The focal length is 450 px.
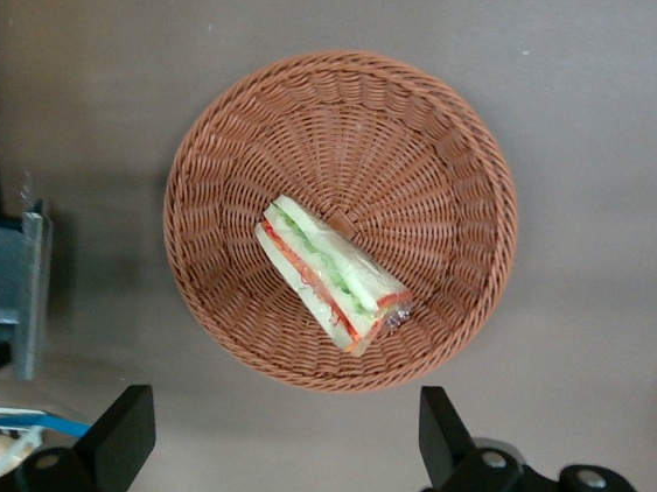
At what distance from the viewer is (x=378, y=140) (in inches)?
15.38

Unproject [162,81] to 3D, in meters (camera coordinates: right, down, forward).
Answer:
(-0.149, -0.148, 0.403)

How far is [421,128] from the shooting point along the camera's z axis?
0.379 metres

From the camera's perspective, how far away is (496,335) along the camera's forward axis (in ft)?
1.465

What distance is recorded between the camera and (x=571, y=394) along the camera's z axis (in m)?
0.458

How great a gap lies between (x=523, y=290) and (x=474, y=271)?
0.075 metres

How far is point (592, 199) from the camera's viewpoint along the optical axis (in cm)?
40.2

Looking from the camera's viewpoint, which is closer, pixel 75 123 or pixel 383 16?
pixel 383 16

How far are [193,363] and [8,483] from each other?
399mm

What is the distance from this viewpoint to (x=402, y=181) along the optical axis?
1.299 ft

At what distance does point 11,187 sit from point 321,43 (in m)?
0.335

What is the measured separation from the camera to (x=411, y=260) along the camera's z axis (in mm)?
418

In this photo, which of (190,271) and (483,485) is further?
(190,271)

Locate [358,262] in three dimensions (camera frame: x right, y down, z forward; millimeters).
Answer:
(24, 13, 357)

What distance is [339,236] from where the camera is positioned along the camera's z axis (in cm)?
39.8

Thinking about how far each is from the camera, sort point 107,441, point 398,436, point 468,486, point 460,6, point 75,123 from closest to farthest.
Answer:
point 468,486 → point 107,441 → point 460,6 → point 75,123 → point 398,436

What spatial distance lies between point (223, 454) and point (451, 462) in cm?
47.2
